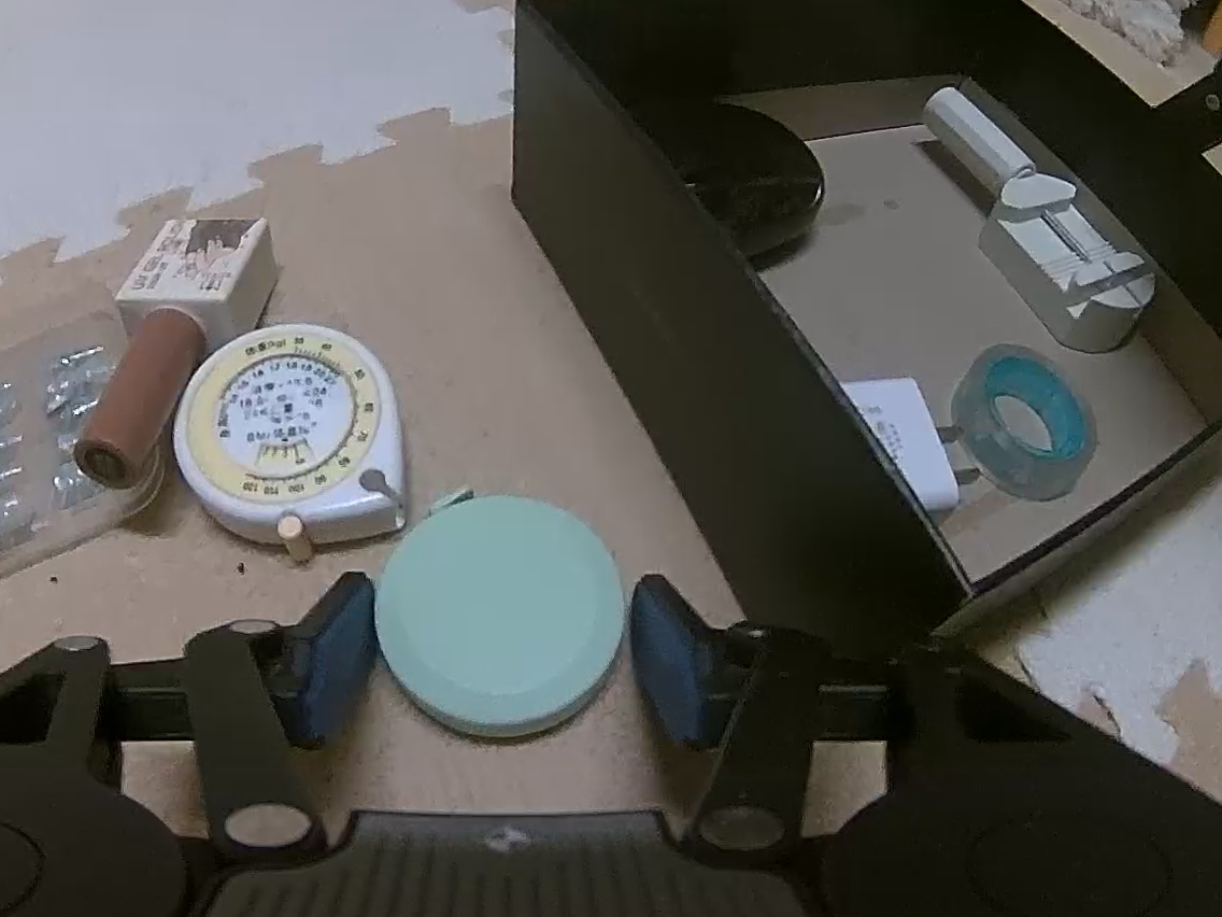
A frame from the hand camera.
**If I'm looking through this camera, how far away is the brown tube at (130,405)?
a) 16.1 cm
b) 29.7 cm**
a

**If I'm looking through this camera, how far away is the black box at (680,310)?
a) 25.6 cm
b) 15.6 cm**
b

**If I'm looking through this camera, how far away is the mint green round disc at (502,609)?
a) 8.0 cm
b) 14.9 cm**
b

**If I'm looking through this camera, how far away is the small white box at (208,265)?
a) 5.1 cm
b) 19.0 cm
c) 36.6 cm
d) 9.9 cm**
b

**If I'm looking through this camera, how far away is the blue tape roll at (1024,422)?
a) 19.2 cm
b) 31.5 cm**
a

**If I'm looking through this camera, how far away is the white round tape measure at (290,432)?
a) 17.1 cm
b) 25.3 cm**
a

